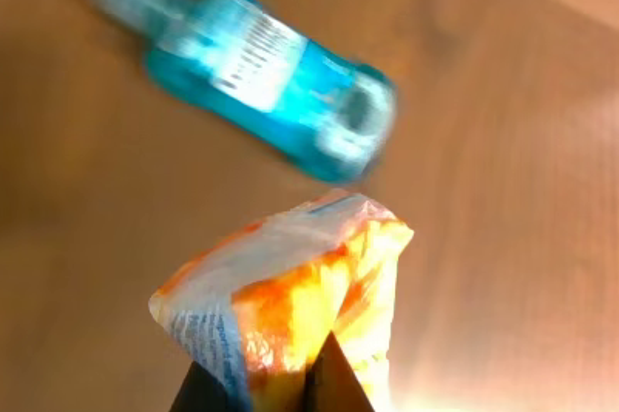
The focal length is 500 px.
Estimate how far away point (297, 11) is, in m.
0.332
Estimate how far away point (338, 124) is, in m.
0.290
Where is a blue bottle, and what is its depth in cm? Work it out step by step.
Position in the image: (263, 77)
Edges: (204, 109), (263, 9)
Size in pixels = sqrt((263 - 204)**2 + (109 - 9)**2) = 116 px
Real size ~ 6.5 cm
Depth = focal length * real size / size in pixels = 500 * 6.5 / 116 = 28.0 cm
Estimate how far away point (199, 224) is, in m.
0.283
